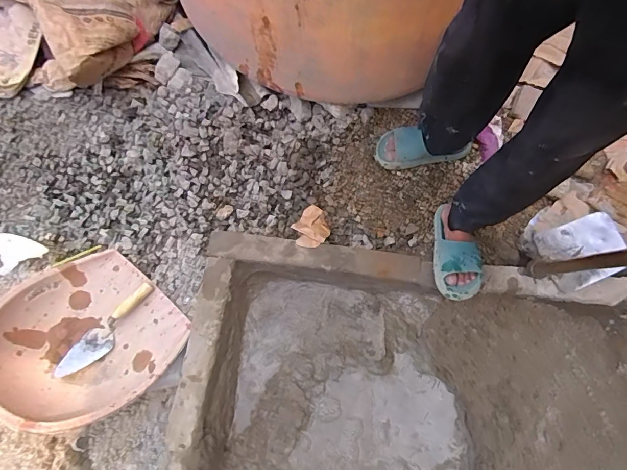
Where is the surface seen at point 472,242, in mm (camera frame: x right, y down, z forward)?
(441, 22, 1000)

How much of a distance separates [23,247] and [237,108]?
0.776 metres

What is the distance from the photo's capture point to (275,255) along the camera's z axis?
3.580ft

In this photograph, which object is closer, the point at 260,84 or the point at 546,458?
the point at 546,458

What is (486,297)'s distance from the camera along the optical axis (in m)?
1.089

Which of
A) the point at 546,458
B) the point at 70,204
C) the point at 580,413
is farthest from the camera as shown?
the point at 70,204

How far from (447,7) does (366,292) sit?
795mm

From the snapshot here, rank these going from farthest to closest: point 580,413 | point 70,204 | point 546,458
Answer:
point 70,204 → point 580,413 → point 546,458

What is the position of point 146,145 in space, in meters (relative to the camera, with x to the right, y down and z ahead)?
(-0.509, -0.277, 1.249)

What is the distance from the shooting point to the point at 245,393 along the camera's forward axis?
1.144m

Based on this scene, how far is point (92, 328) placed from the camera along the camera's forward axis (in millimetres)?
1153

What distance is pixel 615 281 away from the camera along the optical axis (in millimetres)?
961

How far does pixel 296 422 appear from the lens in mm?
1025

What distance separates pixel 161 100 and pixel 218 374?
850 millimetres

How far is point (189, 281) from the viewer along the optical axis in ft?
3.819

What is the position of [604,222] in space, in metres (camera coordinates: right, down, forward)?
(0.796, -0.035, 0.951)

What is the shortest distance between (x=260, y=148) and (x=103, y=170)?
485 mm

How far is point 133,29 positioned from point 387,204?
0.920m

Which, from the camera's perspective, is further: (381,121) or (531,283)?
(381,121)

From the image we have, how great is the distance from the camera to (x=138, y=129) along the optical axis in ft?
4.105

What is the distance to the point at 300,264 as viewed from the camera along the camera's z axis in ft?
3.550

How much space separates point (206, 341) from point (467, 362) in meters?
0.707

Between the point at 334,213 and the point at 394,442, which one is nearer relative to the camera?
the point at 394,442
